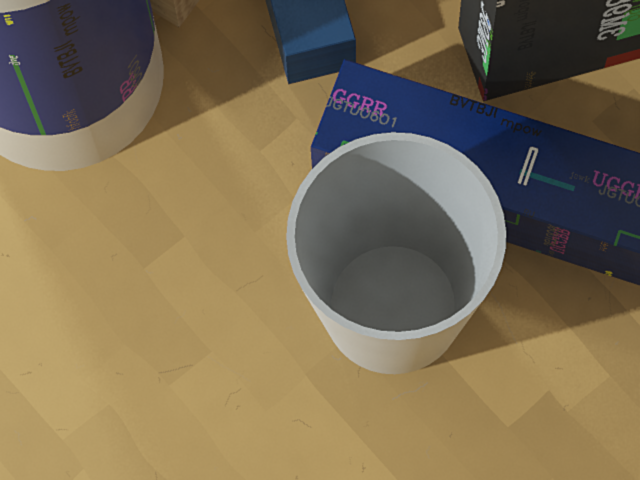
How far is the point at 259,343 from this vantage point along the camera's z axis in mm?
832

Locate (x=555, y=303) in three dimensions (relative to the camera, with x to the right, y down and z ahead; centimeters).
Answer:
(9.7, 2.6, 83.4)

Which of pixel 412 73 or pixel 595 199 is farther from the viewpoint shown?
pixel 412 73

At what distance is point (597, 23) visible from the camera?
819mm

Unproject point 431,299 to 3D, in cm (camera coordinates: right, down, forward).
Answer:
(4.6, 2.4, 83.2)

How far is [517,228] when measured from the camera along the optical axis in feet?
2.700

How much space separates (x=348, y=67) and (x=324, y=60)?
0.027 metres

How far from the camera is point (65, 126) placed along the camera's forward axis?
2.670 feet

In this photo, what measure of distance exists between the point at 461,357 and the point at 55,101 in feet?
0.635

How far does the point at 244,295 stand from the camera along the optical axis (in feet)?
2.750

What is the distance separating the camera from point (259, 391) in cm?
82.5

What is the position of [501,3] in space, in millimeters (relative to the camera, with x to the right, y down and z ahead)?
(69, -90, 774)

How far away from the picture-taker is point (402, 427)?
81.9 centimetres

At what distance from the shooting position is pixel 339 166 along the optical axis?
765 mm

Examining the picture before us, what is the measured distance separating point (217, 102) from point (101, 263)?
86mm

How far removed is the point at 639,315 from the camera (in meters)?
0.832

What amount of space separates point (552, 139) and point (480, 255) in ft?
0.223

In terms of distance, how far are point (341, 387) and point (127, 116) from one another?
0.142m

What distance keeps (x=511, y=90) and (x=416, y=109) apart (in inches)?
2.27
